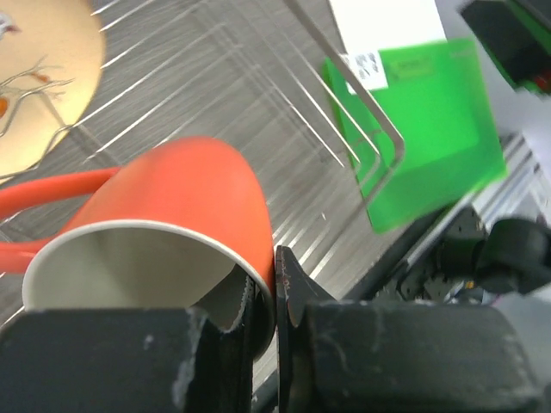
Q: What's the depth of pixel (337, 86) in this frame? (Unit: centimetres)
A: 44.2 cm
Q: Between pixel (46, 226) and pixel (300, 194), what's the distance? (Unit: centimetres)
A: 26.6 cm
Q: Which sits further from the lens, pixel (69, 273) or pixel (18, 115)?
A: pixel (18, 115)
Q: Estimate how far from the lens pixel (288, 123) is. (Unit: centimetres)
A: 42.2 cm
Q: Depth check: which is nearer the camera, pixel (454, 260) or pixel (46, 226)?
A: pixel (46, 226)
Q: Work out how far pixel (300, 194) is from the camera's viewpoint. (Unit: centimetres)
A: 41.7 cm
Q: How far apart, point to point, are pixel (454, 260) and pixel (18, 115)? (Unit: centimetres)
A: 50.4 cm
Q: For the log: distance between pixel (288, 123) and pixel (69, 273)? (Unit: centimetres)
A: 33.9 cm
